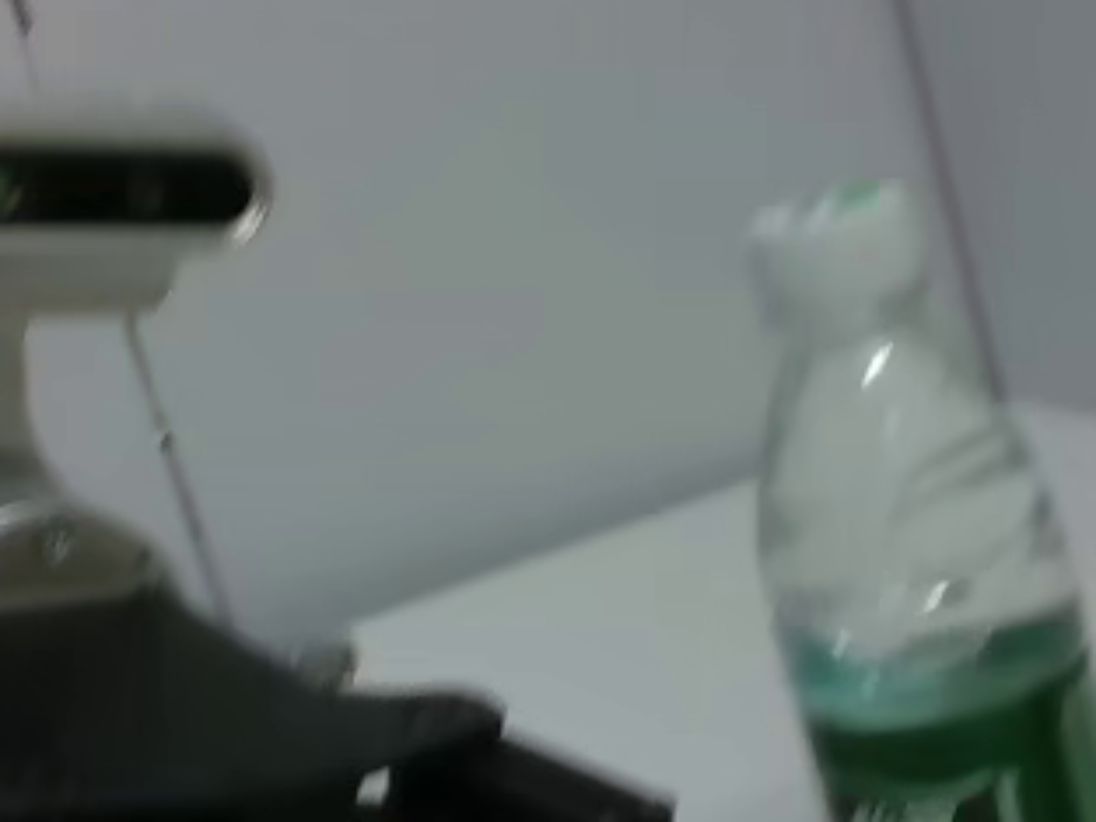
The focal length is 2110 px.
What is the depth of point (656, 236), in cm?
91.2
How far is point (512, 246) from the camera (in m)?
0.894
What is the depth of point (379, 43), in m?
0.863
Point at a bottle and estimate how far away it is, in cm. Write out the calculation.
Location: (912, 543)
Opposite edges: (787, 673), (1076, 601)
Apparent size = sqrt((1076 - 787)^2 + (673 - 601)^2) = 298 px
True size ≈ 5.7 cm
Distance = focal length * true size / apparent size = 2110 * 5.7 / 298 = 40.4 cm
